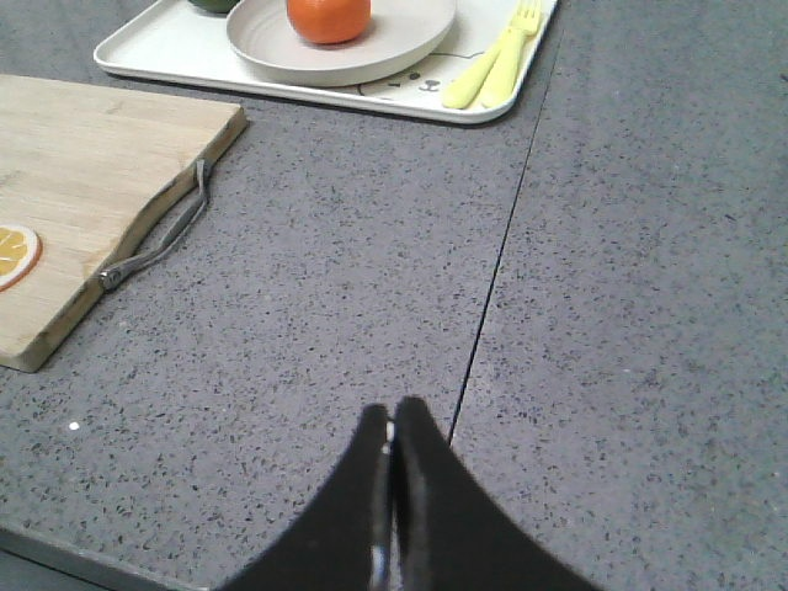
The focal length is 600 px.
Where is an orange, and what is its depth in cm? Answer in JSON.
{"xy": [321, 21], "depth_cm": 50.4}
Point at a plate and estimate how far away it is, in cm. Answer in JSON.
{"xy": [406, 30], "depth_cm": 55.5}
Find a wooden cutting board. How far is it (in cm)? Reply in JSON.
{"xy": [96, 159], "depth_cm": 42.5}
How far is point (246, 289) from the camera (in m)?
0.352
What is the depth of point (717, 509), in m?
0.250
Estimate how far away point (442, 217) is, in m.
0.383
